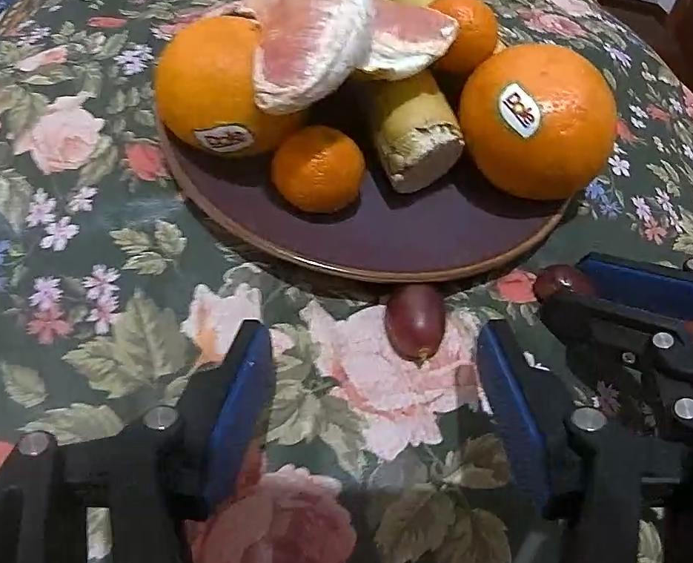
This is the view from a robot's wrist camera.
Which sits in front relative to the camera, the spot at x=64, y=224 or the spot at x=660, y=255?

the spot at x=64, y=224

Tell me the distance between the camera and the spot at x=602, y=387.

5.7in

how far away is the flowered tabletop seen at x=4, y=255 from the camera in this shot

5.4in

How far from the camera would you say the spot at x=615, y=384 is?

5.7in

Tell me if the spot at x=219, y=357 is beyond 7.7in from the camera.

no

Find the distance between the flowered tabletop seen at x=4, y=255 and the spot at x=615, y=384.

9.2in

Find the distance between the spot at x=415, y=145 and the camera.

6.2in

